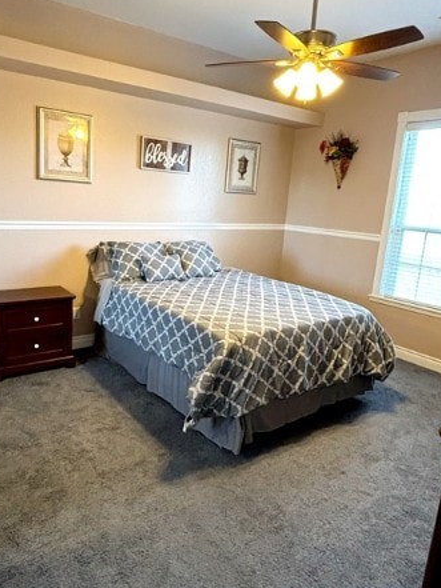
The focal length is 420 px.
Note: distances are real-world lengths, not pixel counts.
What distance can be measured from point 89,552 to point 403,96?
4180 mm

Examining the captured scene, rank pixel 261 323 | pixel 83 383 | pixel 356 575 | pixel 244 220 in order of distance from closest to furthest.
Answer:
pixel 356 575, pixel 261 323, pixel 83 383, pixel 244 220

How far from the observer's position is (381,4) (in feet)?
9.40

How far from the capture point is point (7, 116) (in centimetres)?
290

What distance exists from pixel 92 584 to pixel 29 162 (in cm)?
281

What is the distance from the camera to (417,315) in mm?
4002

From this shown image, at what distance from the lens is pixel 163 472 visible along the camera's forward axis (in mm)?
2164

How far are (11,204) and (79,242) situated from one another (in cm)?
63

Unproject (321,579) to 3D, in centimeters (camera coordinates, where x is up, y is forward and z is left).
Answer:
(-109, 169, -37)

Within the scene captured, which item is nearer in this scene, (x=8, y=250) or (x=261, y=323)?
(x=261, y=323)

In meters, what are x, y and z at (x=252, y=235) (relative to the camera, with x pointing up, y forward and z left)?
(0.69, 4.83, -0.33)

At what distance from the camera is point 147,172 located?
3755 mm

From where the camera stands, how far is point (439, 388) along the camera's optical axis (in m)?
3.53

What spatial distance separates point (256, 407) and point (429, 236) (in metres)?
2.51

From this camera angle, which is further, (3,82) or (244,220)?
(244,220)

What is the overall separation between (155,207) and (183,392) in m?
1.97

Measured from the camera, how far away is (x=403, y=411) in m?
3.11

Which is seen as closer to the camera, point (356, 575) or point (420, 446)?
point (356, 575)

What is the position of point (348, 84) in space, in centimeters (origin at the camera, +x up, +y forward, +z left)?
(210, 424, -124)

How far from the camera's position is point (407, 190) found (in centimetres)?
400

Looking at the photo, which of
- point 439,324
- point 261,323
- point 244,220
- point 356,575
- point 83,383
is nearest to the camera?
point 356,575

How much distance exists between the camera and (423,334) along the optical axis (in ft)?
13.0

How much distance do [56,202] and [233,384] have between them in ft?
7.02
